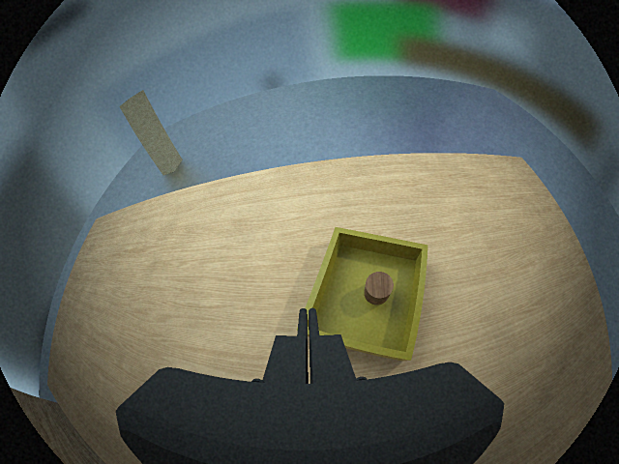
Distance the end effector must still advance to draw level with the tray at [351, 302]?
Around 9.9 centimeters
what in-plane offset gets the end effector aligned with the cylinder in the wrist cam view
Right by 8.2 centimeters and up by 0.5 centimeters
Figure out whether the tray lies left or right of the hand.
Right
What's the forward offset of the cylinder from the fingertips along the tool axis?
Around 7.4 centimeters
